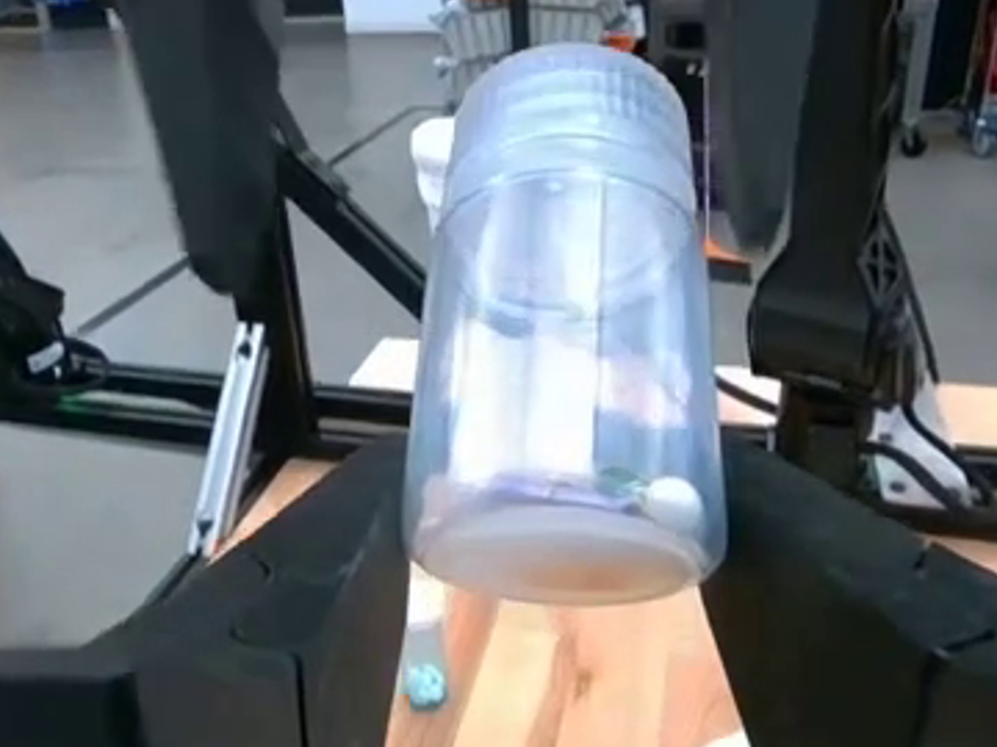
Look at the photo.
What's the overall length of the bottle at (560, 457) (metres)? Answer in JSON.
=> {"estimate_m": 0.07}
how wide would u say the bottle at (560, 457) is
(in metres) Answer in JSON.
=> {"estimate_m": 0.03}
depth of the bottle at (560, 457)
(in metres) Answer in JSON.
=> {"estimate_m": 0.08}
